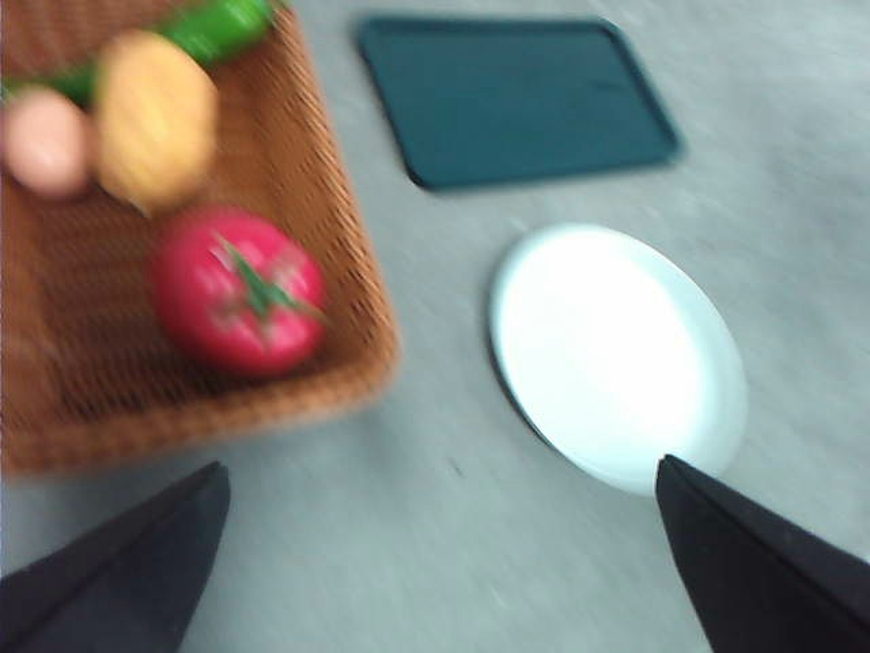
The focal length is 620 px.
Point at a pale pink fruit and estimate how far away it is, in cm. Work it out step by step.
Location: (45, 142)
Opposite edges: (45, 90), (45, 197)
Size in the image = 197 - 90 = 107 px
Actual size ≈ 5.8 cm
Depth = focal length · actual size / size in the image = 620 · 5.8 / 107 = 33.6 cm
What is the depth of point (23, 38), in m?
0.37
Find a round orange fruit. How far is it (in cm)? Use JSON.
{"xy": [155, 120], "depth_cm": 31.9}
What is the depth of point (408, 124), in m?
0.47
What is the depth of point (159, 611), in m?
0.10
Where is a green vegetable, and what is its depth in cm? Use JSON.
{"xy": [216, 29], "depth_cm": 37.2}
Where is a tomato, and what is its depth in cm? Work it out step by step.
Location: (238, 291)
Opposite edges: (157, 292), (324, 292)
Size in the image = 324 - 157 = 167 px
Actual size ≈ 7.8 cm
Depth = focal length · actual size / size in the image = 620 · 7.8 / 167 = 29.0 cm
